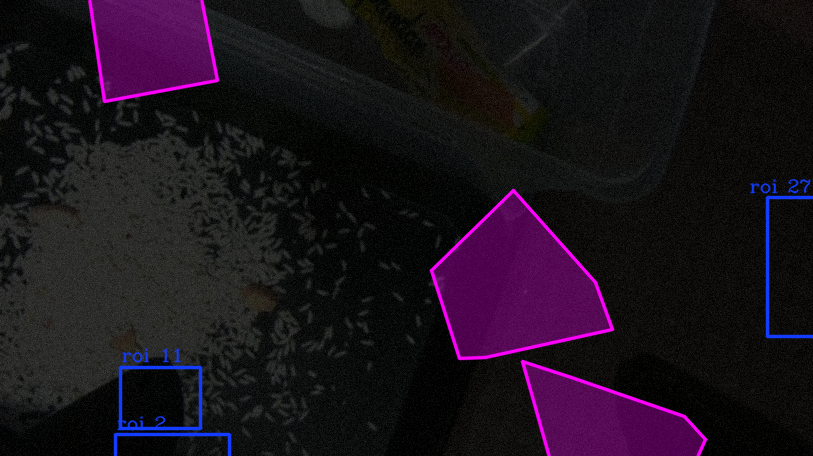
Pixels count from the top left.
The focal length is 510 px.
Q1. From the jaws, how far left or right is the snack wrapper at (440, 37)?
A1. 2.3 centimeters right

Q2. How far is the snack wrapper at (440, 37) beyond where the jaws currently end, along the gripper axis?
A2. 19.1 centimeters

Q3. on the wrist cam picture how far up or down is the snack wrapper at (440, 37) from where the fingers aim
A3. 3.5 centimeters up

